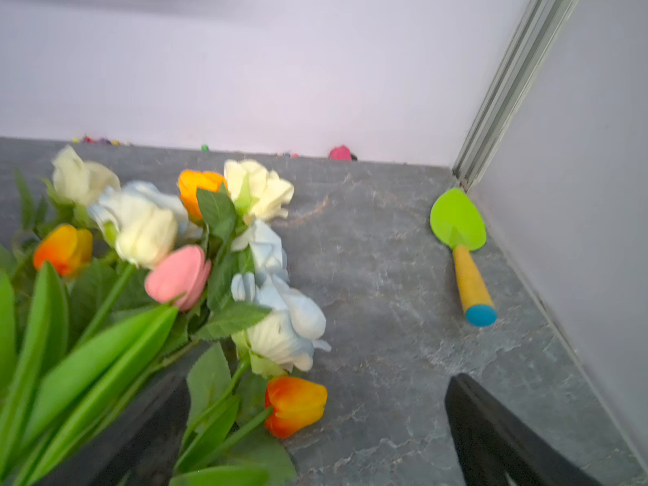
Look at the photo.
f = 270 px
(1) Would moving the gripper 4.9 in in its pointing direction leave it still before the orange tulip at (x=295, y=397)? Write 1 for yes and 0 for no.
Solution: 0
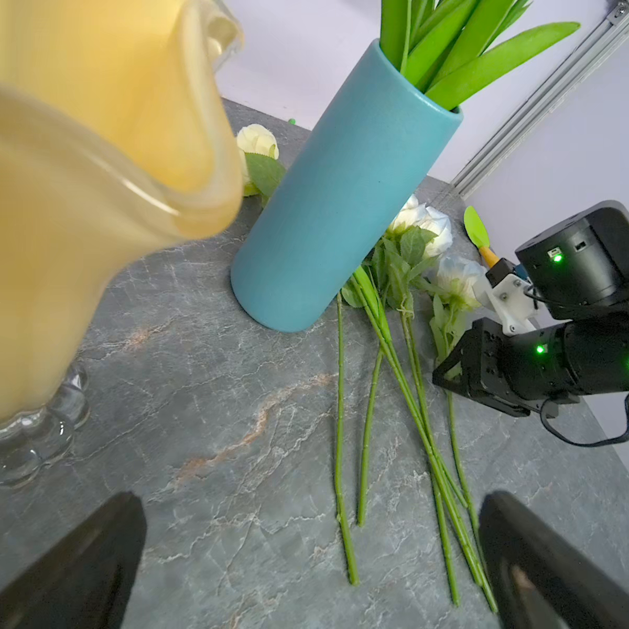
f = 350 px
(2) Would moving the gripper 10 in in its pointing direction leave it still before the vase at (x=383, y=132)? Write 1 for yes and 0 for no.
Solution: 0
